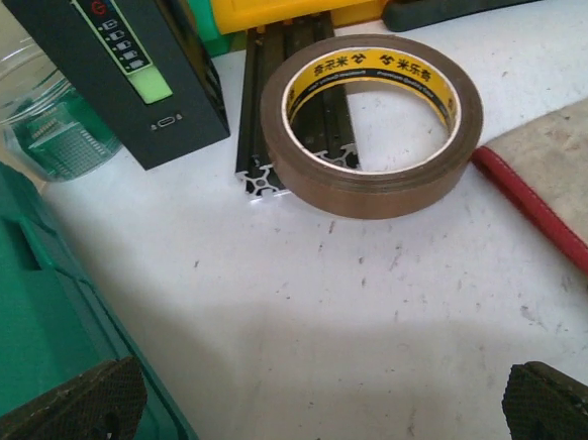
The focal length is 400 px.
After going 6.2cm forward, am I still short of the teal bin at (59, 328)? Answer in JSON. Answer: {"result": false}
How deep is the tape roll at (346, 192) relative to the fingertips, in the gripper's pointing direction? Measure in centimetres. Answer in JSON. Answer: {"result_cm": 7.8}
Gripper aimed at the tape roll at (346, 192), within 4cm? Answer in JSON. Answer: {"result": true}
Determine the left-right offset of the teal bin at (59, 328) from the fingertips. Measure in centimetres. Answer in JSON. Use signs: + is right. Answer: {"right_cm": -8.9}
